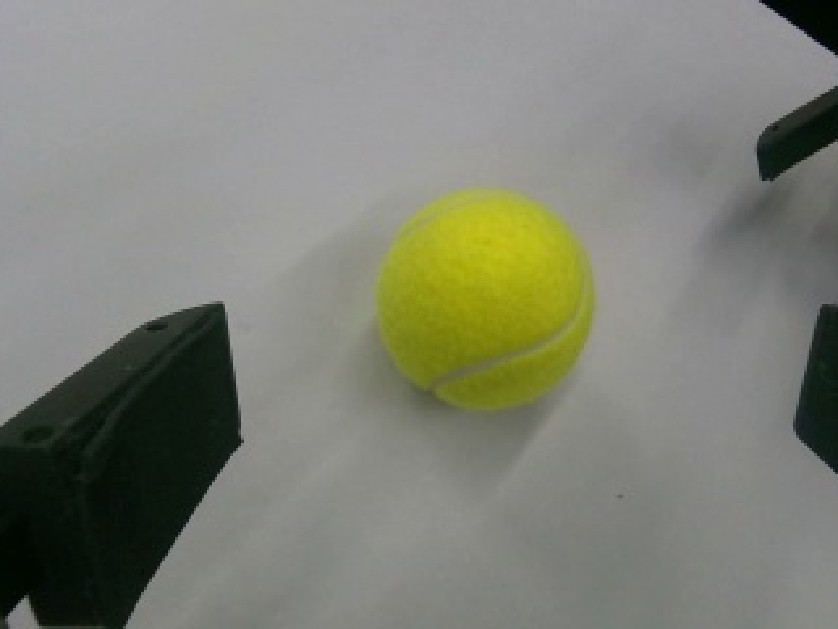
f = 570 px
Let's figure out how wide the ball is. Answer in mm. Tell me briefly. Answer: The width across the ball works out to 62 millimetres.
